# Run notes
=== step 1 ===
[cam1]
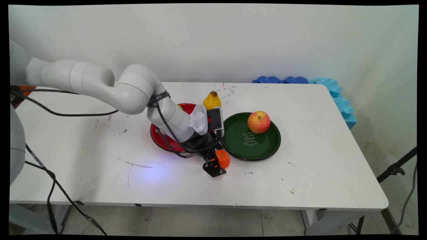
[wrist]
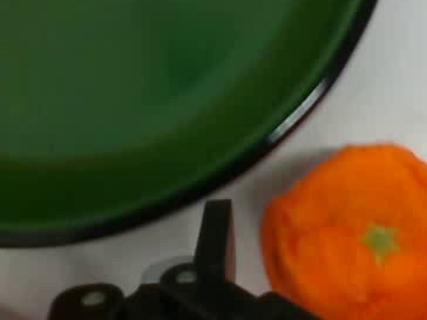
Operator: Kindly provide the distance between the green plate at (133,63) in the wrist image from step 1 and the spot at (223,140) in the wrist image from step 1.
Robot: Best guess: 0.043 meters.
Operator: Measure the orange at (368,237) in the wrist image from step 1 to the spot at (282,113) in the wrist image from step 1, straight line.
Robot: Estimated: 0.048 meters.
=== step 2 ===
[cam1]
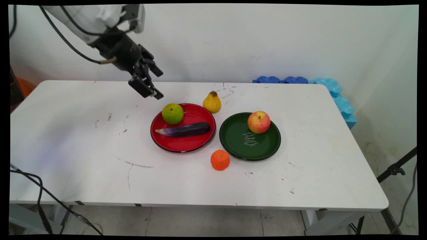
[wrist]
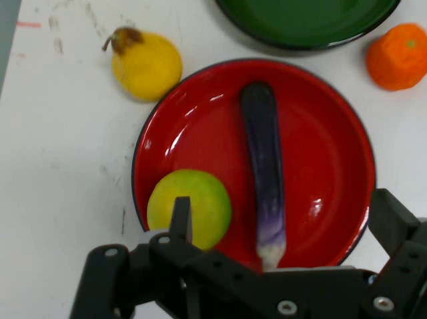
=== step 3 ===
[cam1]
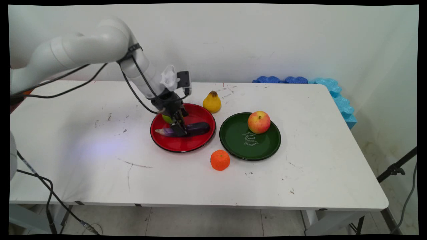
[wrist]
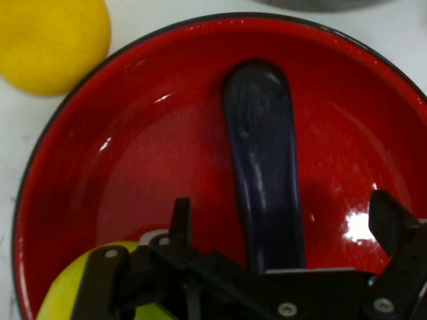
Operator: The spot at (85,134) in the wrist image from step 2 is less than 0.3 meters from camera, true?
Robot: Nope
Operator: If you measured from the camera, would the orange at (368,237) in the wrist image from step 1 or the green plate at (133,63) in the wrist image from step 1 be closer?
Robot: The closer one is the orange.
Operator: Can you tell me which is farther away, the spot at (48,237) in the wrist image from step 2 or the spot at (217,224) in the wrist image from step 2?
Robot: The spot at (48,237) in the wrist image from step 2 is further away.
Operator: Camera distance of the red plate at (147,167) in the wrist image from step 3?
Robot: Estimated at 0.239 meters.
